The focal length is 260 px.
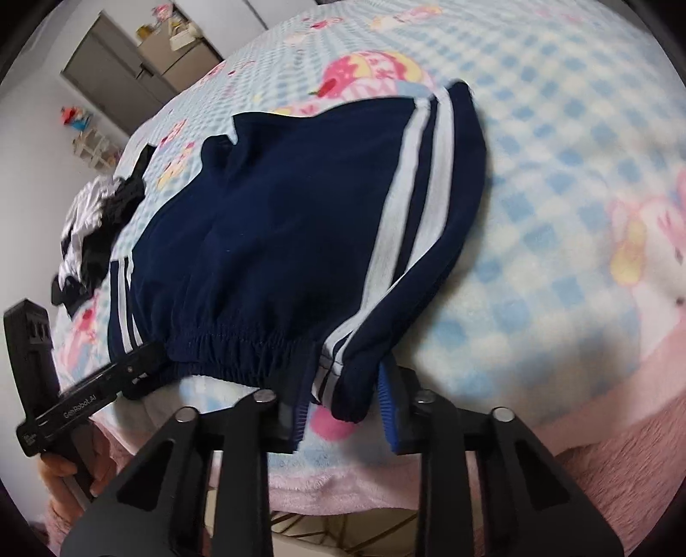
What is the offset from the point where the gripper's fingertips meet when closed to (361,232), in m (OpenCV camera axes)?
(0.011, -0.064, 0.024)

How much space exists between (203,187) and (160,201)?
0.538ft

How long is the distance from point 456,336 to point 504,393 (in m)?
0.038

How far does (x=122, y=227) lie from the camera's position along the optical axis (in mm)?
419

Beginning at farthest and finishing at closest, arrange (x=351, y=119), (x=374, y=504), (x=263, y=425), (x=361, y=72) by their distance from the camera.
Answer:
(x=361, y=72), (x=351, y=119), (x=374, y=504), (x=263, y=425)

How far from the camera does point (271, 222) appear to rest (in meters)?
0.173

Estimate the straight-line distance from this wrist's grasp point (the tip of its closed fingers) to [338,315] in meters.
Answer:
0.021

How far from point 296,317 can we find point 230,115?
44.0cm

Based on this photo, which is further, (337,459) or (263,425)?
(337,459)

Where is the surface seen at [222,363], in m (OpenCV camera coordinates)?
(-0.073, 0.052, 0.147)

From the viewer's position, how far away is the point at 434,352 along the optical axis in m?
0.121

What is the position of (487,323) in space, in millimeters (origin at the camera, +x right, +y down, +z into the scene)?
(72, 22, 115)

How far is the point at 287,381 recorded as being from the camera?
0.087m

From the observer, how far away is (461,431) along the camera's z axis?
0.059 m

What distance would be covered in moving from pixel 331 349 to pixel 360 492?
7.8 centimetres

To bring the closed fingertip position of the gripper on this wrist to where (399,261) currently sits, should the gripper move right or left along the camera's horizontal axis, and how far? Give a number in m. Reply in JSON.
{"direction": "right", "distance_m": 0.030}

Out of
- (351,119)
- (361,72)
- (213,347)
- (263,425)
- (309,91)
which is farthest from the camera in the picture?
(309,91)

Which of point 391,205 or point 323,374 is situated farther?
point 391,205

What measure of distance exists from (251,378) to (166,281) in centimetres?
15.4

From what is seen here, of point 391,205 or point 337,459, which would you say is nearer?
point 337,459

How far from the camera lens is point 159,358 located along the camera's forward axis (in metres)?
0.170

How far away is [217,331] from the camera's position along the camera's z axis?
0.153 meters

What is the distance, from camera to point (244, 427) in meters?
0.063

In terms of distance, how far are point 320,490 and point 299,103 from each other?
0.401 m

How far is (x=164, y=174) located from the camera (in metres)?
0.422

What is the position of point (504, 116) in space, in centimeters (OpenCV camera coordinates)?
(12.7, -12.7, 14.6)

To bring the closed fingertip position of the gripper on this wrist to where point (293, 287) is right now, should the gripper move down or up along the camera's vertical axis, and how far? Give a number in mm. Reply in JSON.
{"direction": "up", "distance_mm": 32}
